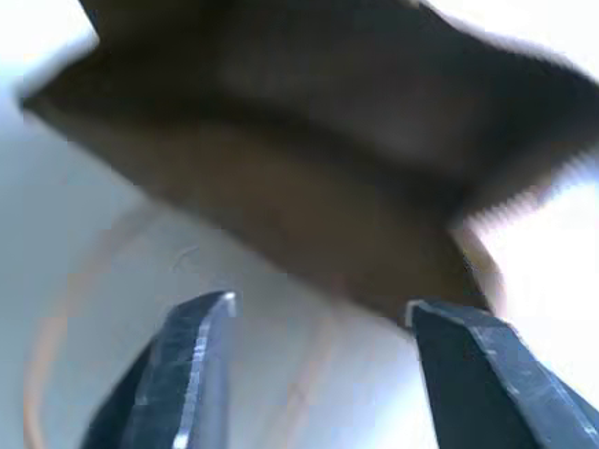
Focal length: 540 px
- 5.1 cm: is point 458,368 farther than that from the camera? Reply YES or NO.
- YES.
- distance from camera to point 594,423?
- 6.3 cm.
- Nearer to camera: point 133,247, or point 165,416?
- Point 165,416.
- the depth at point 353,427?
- 18.6 cm.
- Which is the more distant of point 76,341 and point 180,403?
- Point 76,341.
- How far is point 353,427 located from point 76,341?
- 10.5 cm.
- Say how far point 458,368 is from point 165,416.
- 4.3 cm.
